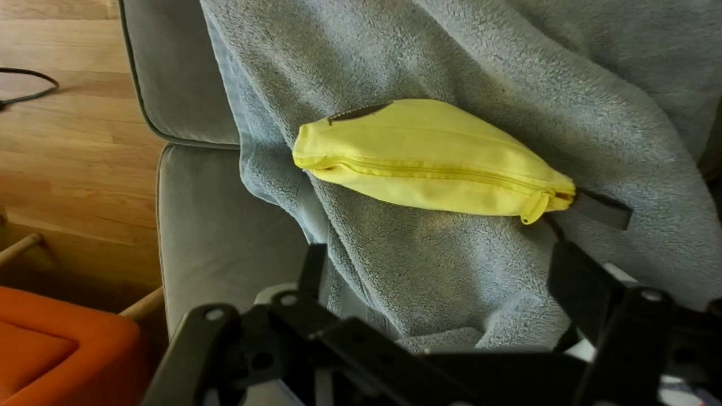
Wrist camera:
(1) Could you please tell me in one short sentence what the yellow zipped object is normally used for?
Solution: It is a pouch normally used for holding small items.
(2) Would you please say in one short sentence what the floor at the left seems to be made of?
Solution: The floor seems to be made of wood.
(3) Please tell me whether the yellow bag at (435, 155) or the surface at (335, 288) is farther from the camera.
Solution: the surface at (335, 288)
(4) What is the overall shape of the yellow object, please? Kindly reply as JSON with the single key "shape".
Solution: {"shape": "elongated and tapered, like a banana"}
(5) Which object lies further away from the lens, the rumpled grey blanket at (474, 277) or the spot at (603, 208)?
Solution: the rumpled grey blanket
